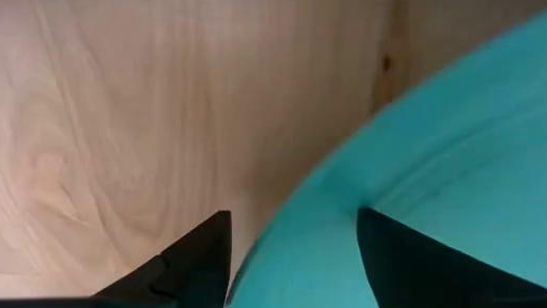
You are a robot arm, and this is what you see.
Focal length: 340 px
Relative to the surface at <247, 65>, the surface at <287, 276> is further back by 1.2 inches.
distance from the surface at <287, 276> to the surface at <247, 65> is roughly 3.2 inches
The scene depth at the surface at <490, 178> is 4.4 inches.
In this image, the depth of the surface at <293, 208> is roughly 4.7 inches.
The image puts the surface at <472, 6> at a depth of 3.5 inches.
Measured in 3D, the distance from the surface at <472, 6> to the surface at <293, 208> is 3.0 inches.
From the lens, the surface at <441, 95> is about 3.9 inches away.
